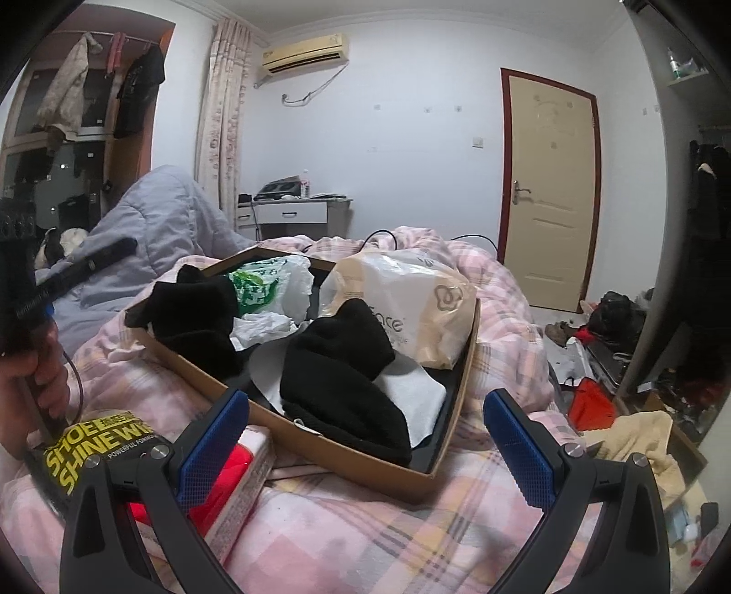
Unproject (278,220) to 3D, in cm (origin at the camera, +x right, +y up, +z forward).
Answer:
(-62.1, 68.9, 195.0)

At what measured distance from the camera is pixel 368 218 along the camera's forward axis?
2.226m

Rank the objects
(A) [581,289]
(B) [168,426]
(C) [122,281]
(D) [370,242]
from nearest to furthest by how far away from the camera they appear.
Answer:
(B) [168,426] → (C) [122,281] → (D) [370,242] → (A) [581,289]

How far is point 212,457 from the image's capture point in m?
0.073

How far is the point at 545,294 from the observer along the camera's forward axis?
2.049 meters

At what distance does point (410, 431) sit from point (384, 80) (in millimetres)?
2547

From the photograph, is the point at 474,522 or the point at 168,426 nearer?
the point at 474,522

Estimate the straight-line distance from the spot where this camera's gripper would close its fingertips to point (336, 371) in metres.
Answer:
0.061

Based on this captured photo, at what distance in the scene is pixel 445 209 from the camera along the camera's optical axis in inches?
80.58

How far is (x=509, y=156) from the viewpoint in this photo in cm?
173.2

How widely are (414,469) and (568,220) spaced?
2468 millimetres

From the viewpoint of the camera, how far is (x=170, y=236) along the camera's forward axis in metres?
0.492

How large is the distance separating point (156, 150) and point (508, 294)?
81.86 inches

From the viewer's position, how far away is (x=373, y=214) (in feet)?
7.231

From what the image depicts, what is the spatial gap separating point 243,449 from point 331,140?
2.461m

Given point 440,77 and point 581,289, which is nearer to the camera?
point 440,77

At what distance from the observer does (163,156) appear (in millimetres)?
1318

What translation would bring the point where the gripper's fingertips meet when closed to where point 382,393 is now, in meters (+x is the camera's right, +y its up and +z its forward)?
(0.011, -0.015, 0.047)

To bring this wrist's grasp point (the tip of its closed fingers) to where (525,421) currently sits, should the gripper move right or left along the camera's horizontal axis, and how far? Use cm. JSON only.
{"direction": "right", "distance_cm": 5.3}

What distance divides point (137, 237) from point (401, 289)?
53.9 cm

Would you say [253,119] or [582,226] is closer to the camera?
[582,226]

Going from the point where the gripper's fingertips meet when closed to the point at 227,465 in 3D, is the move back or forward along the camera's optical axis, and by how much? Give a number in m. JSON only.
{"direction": "back", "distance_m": 0.020}

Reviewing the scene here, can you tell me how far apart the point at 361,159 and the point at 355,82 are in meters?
0.750

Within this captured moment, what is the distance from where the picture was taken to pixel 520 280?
2.075m

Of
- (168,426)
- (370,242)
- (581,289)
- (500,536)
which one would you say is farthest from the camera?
(581,289)

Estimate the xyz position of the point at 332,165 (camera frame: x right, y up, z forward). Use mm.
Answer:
(-254, 1243, 2127)

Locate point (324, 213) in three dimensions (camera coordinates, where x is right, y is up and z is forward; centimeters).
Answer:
(-26.6, 70.0, 187.3)
